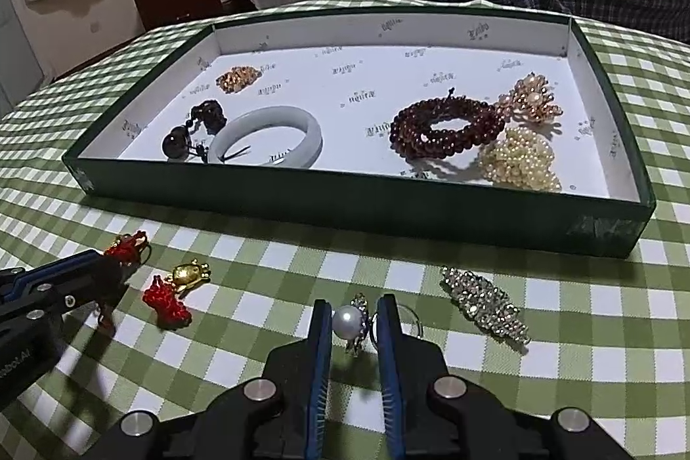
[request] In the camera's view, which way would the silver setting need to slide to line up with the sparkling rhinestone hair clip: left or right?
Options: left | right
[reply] right
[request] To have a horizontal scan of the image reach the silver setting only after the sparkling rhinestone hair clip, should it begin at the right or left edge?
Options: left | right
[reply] right
